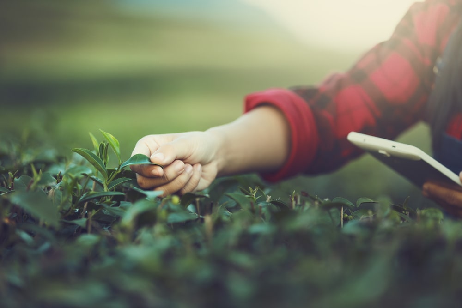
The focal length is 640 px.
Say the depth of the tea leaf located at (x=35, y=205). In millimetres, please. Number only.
808
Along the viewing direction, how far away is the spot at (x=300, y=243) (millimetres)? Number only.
786
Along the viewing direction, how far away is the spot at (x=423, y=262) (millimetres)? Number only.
750
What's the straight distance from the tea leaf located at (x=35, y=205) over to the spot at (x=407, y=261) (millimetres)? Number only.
460
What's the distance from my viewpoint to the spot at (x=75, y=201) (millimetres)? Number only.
908
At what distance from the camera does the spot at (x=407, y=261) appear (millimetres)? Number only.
761
